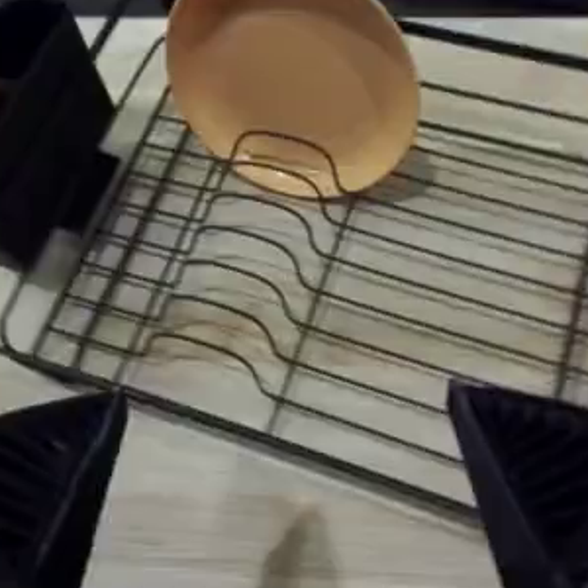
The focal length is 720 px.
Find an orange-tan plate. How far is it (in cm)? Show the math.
Position in the image: (293, 71)
Edge pixels: (175, 94), (418, 94)
Size in pixels = 418 − 175 = 243 px
True size ≈ 17.0 cm
Depth = focal length × true size / size in pixels = 720 × 17.0 / 243 = 50.4 cm
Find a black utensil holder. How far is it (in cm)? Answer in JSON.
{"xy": [14, 193], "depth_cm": 44.8}
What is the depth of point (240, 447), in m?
0.465
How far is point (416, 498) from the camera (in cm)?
44.2
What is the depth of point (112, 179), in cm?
52.3
